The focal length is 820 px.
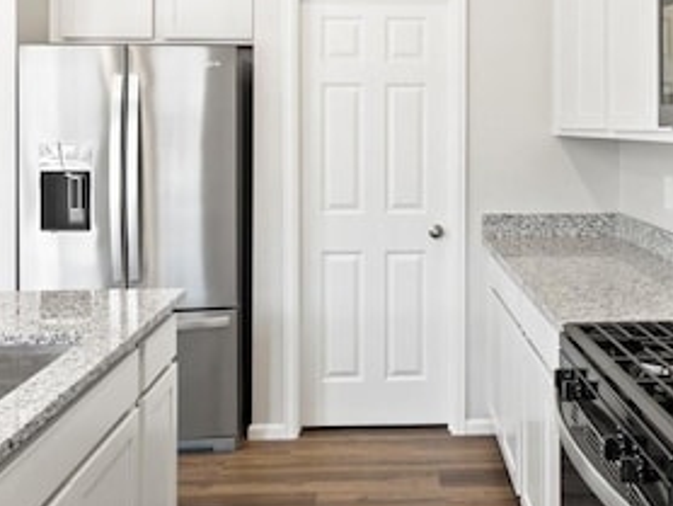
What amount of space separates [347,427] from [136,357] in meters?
1.87

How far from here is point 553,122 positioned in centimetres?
360

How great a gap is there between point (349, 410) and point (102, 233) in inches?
53.2

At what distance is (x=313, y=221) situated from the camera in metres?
3.81

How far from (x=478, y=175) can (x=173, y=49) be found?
1446 mm

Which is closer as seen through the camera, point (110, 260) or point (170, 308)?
point (170, 308)

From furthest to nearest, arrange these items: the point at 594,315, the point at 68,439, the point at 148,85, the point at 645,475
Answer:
the point at 148,85, the point at 594,315, the point at 68,439, the point at 645,475

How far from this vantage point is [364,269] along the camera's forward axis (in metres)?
3.83

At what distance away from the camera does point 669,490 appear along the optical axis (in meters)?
1.31

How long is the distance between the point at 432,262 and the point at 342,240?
1.39 feet

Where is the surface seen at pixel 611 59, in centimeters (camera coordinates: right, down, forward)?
(92, -64, 262)

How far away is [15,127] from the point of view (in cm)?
366

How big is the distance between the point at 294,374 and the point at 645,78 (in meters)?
2.17

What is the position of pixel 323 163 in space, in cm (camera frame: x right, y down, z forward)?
(-5, -42, 376)

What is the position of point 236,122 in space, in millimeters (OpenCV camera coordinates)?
(-425, -570, 3564)

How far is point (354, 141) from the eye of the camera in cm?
374

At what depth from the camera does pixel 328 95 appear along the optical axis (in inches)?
146

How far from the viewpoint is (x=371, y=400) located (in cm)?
392

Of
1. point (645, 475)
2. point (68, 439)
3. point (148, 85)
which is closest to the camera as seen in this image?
point (645, 475)

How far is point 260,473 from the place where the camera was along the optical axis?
3.52 m

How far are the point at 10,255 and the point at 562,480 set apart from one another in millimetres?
2660

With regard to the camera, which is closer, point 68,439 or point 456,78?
point 68,439

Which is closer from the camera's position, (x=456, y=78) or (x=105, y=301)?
(x=105, y=301)
